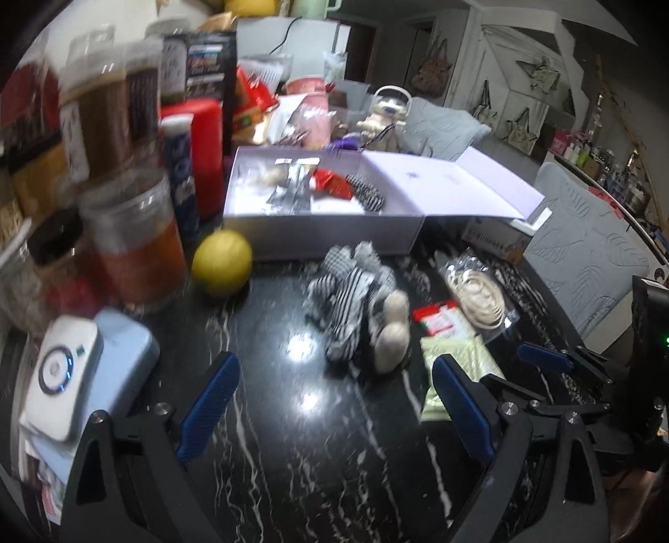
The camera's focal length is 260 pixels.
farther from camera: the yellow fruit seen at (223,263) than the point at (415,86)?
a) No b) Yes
a
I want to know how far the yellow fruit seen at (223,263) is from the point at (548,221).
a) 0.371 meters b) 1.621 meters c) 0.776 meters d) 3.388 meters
c
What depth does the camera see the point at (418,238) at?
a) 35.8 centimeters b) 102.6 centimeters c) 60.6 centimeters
a
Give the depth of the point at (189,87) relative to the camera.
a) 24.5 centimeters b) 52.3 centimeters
a
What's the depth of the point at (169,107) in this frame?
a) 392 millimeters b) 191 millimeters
b
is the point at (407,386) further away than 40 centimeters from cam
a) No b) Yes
a
